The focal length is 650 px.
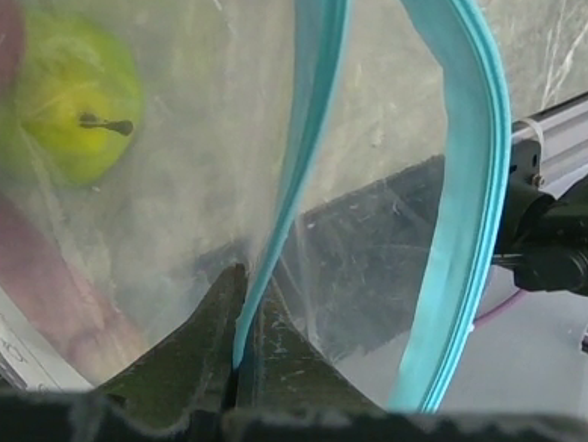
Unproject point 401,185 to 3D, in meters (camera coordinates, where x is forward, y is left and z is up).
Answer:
(0.466, -0.076, 0.025)

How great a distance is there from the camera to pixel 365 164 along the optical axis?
0.440 meters

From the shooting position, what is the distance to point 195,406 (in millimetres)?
75

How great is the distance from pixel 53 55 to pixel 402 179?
26.3 centimetres

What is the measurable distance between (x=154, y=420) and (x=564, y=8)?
57.1 cm

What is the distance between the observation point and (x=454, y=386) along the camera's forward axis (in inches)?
23.48

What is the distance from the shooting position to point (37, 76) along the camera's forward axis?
0.913 ft

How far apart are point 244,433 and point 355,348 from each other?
453 millimetres

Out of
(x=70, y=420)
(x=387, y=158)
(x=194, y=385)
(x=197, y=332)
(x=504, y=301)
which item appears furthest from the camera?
(x=504, y=301)

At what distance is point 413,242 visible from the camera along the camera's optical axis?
0.479 m

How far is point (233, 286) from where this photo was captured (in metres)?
0.129

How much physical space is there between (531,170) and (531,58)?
0.304 ft

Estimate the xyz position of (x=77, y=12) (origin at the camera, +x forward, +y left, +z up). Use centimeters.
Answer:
(28.3, 9.6, 9.2)

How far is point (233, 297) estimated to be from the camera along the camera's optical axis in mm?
121

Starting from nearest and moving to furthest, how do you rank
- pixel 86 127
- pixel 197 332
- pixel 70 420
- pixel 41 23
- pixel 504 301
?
pixel 70 420 < pixel 197 332 < pixel 41 23 < pixel 86 127 < pixel 504 301

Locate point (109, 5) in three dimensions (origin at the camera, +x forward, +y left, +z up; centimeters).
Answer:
(29.3, 8.4, 9.8)

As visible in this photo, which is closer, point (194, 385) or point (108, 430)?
point (108, 430)

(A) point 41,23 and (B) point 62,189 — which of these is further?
(B) point 62,189

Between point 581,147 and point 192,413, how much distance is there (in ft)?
2.086

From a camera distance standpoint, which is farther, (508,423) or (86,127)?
(86,127)

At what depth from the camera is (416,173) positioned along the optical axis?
0.473 meters

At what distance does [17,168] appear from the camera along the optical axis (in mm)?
286

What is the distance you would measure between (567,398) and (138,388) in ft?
2.640
